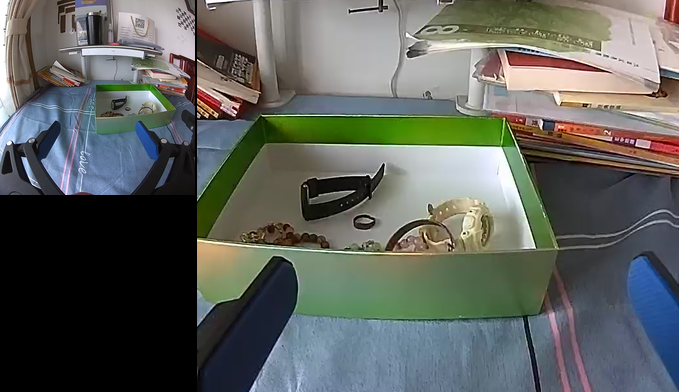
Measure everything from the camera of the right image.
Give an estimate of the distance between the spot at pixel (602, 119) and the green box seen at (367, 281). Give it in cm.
My estimate is 31 centimeters.
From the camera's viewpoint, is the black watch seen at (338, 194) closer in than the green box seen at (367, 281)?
no
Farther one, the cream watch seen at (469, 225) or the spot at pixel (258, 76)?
It would be the spot at pixel (258, 76).
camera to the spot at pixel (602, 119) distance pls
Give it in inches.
The camera is 16 inches from the spot at pixel (602, 119).
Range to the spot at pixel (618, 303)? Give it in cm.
I'd estimate 30 centimeters.
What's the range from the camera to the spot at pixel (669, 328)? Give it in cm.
It's roughly 8 centimeters from the lens.
